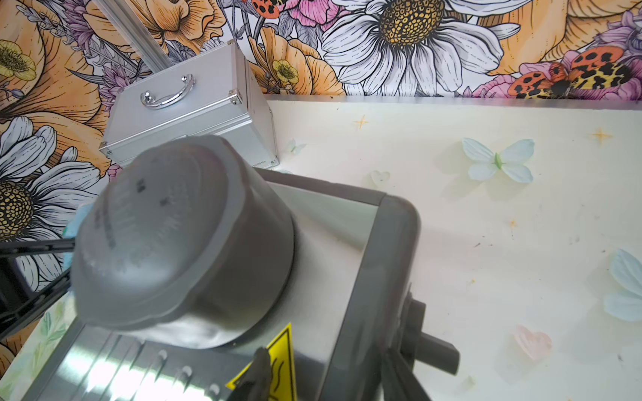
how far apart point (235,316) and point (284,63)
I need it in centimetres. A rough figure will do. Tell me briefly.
Straight-line distance, point (235,316) to point (284,63): 60 cm.
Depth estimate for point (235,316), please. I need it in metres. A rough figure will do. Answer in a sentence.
The distance between the lens and point (235,316) is 0.09 m.
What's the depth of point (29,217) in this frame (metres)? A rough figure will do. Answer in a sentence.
Point (29,217) appears at a camera distance of 0.50 m.
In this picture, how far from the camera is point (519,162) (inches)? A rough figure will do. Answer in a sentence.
Point (519,162) sits 16 in from the camera.
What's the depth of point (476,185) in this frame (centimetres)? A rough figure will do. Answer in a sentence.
Point (476,185) has a depth from the camera of 40 cm.
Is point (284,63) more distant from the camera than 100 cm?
No.
